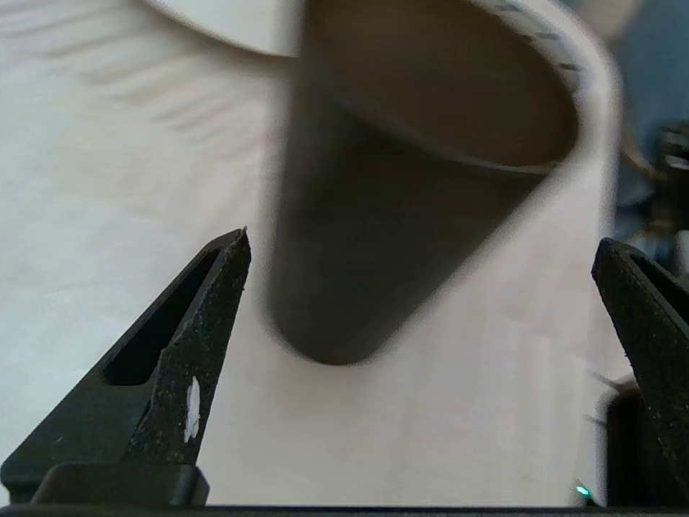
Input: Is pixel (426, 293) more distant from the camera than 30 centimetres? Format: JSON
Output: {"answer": false}
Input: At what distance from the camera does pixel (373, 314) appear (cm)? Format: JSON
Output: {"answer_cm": 14.7}
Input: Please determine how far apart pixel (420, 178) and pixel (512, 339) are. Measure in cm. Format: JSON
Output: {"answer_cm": 14.9}
